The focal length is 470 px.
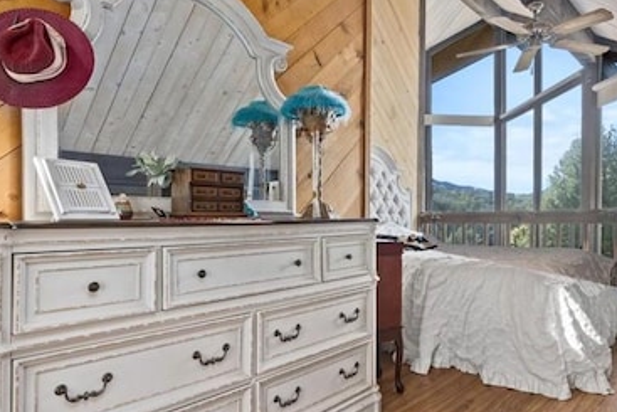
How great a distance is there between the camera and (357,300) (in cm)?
224

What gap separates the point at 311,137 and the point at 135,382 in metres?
1.46

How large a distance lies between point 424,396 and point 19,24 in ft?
7.96

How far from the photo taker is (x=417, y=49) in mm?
5386

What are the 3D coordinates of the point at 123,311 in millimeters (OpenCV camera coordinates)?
(-527, 314, 1502)

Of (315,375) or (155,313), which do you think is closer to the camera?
(155,313)

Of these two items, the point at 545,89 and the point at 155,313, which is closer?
the point at 155,313

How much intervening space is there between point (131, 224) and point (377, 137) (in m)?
3.62

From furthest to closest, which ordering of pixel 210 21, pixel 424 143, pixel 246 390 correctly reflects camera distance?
pixel 424 143 → pixel 210 21 → pixel 246 390

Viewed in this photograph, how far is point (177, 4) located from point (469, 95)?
15.8 ft

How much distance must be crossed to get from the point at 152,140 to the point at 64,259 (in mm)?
823

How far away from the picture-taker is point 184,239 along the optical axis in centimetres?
163

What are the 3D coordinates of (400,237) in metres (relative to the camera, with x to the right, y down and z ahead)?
(0.79, 0.27, 3.84)

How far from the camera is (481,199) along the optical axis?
18.9ft

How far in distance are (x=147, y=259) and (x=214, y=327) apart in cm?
34

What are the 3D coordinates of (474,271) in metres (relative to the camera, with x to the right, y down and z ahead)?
(1.08, 0.42, 2.86)

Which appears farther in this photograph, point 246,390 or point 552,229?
point 552,229

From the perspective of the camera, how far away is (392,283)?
271 centimetres

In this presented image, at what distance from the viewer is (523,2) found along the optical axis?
328cm

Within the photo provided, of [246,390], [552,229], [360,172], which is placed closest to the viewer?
[246,390]

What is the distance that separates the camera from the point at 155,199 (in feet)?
6.89

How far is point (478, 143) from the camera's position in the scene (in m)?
5.95

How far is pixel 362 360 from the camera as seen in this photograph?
2.25m
